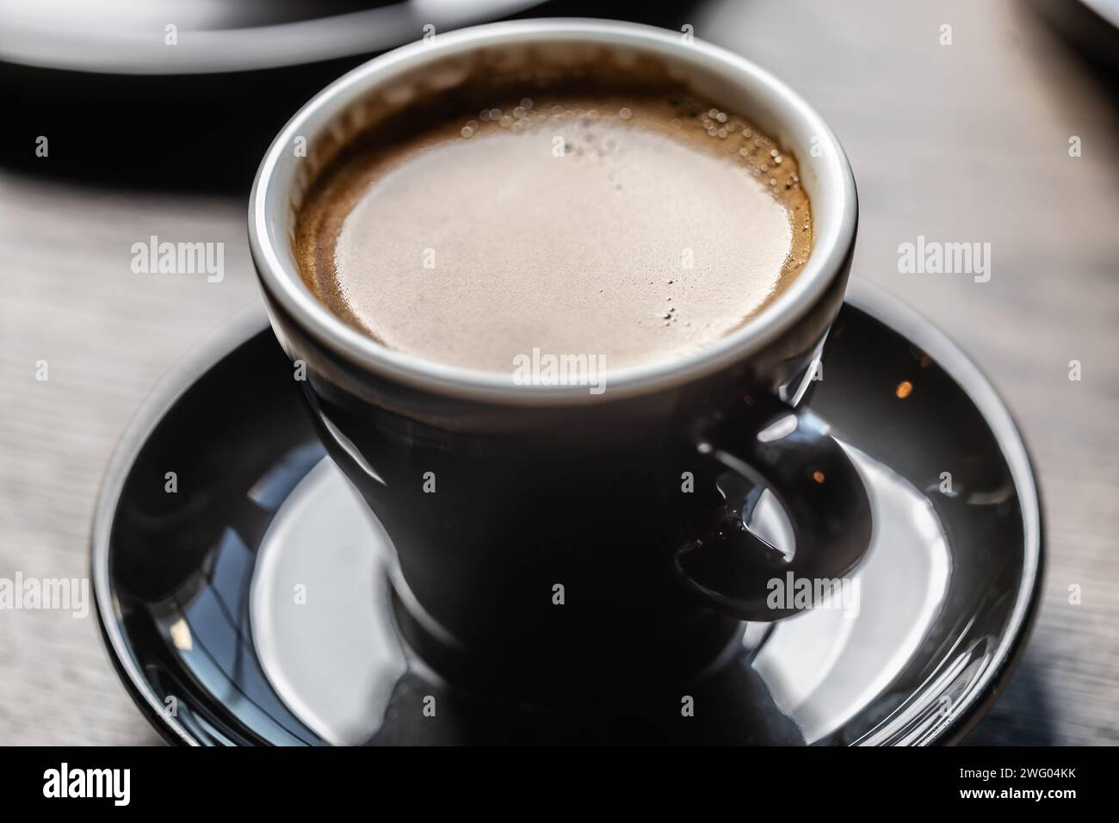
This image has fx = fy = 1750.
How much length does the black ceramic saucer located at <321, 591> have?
12.1cm
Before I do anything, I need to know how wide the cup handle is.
2.1cm
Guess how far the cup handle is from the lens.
18.9cm
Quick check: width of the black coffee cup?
5.8cm
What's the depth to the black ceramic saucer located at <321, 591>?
22.9cm
